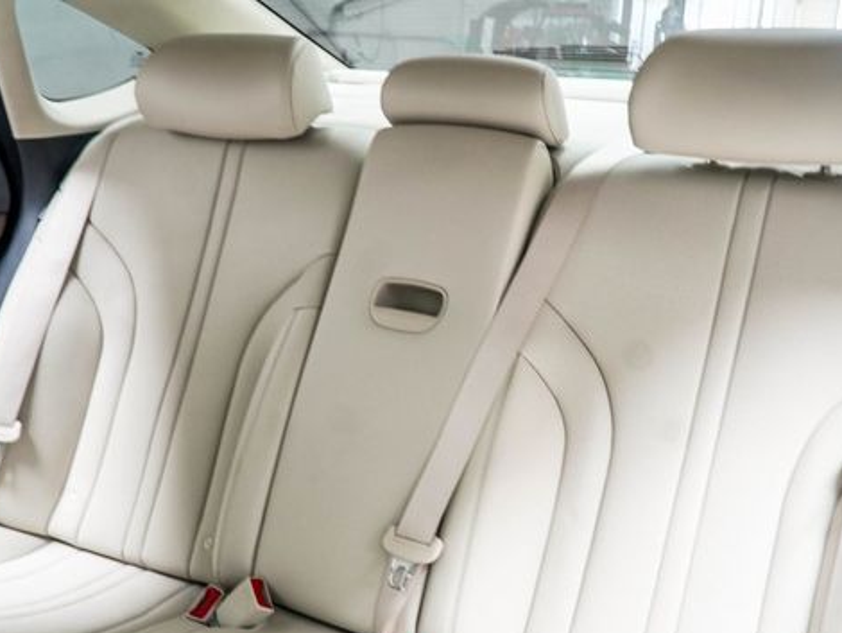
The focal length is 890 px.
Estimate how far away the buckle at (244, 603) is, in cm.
110.8
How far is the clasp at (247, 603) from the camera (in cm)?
110.8
